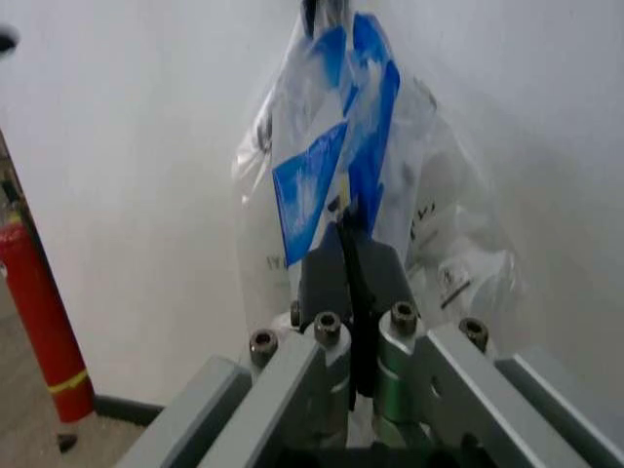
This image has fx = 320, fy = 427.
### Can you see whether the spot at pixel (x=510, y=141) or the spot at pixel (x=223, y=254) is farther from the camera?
spot at pixel (x=223, y=254)

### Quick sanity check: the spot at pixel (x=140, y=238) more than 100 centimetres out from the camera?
nope

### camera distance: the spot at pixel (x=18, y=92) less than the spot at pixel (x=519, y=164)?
nope

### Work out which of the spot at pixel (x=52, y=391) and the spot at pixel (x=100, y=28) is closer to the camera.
spot at pixel (x=100, y=28)

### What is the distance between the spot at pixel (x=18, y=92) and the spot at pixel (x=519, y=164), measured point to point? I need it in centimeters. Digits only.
90.9

